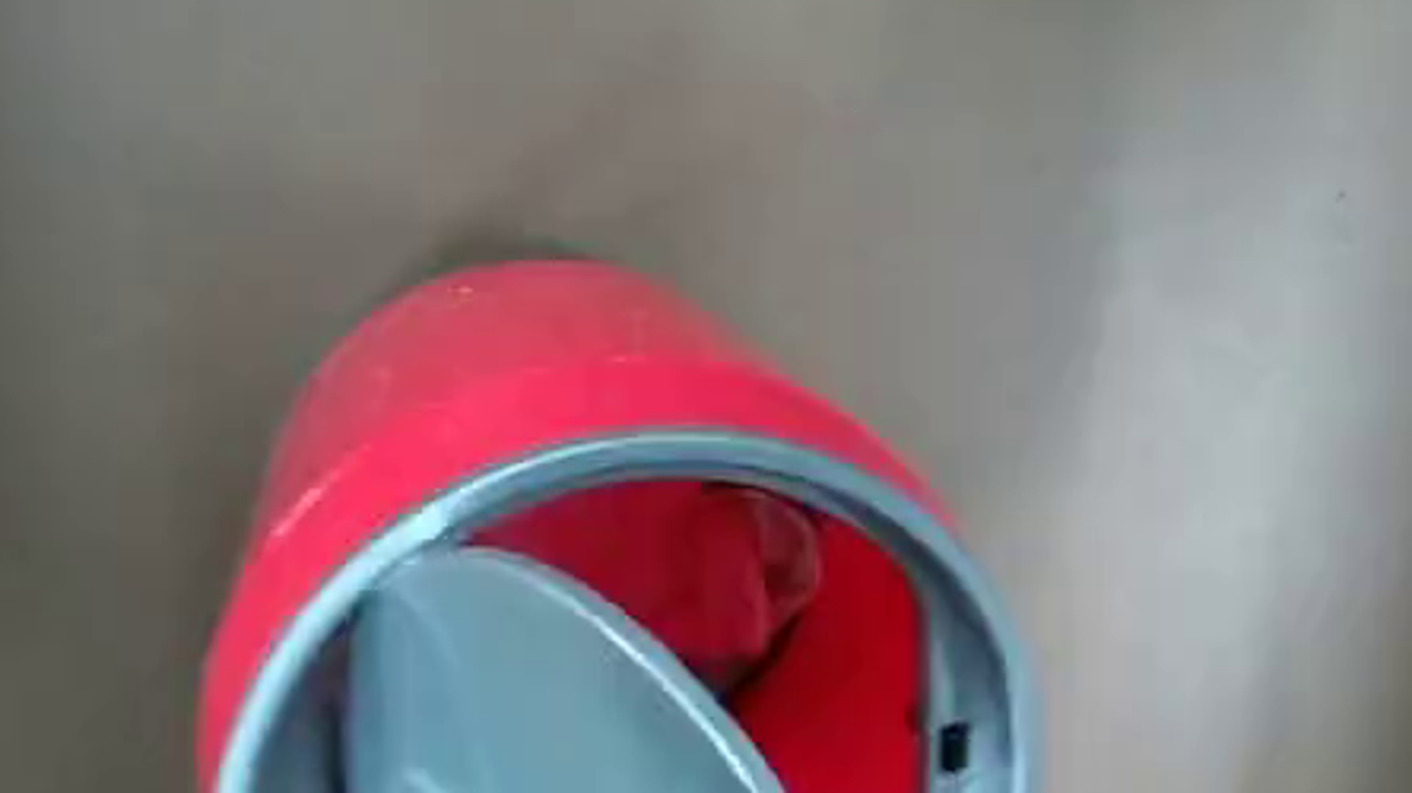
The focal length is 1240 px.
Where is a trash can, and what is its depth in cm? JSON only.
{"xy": [598, 632], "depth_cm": 18.7}
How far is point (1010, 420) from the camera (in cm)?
48.3
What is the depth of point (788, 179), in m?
0.43
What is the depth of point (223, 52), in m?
0.36
